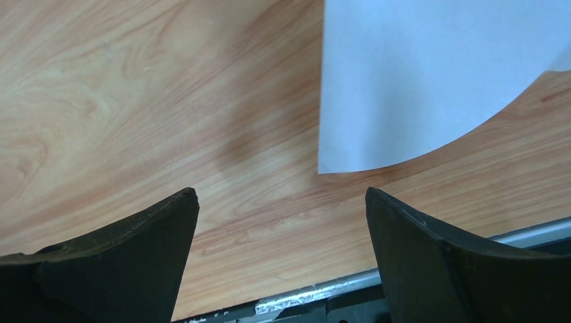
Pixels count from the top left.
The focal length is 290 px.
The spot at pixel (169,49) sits 14.5 cm from the camera.
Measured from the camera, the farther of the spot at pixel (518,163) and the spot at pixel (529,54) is the spot at pixel (518,163).
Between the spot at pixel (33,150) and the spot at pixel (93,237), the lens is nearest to the spot at pixel (93,237).
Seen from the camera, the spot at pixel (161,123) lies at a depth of 16.3 cm.
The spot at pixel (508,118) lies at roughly 13.9 cm from the camera.
